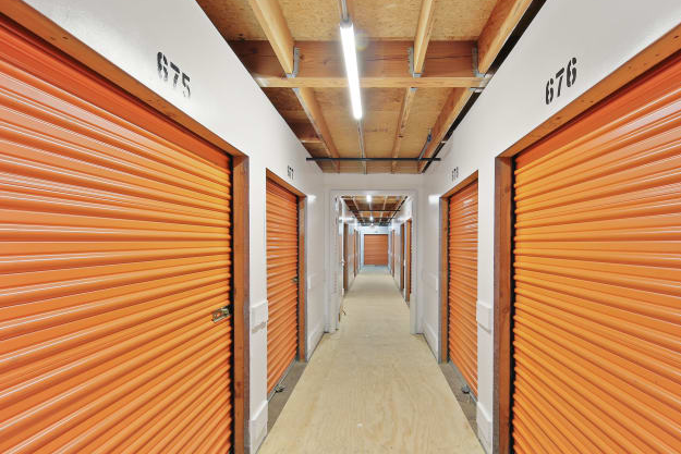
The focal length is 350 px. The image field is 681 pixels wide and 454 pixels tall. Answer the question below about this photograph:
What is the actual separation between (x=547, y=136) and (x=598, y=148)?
493 mm

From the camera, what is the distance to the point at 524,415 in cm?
206

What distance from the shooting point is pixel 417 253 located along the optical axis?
18.3 feet

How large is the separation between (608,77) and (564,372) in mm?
1381

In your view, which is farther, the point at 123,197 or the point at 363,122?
the point at 363,122

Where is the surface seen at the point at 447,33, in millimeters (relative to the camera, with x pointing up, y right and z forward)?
(1362, 798, 2522)

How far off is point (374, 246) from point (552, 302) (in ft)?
58.6

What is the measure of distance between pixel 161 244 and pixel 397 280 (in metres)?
10.8

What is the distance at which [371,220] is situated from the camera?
1551cm

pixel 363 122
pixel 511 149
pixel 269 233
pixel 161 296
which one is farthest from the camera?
pixel 363 122

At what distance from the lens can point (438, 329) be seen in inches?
170

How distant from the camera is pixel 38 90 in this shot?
1219mm

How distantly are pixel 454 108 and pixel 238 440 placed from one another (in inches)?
132

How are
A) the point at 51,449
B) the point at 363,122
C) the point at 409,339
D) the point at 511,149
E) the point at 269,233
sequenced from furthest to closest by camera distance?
the point at 409,339 → the point at 363,122 → the point at 269,233 → the point at 511,149 → the point at 51,449

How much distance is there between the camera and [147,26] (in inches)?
60.3

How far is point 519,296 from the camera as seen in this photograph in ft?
7.33

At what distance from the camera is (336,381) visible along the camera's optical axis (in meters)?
3.74

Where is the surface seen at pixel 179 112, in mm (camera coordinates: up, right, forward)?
(523, -734, 1768)

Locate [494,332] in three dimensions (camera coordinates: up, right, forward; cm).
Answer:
(-77, 112, 233)

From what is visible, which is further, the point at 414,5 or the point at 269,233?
the point at 269,233

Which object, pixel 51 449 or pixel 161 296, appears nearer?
pixel 51 449

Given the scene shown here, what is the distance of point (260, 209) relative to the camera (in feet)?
9.22

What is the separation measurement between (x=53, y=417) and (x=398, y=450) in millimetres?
2129
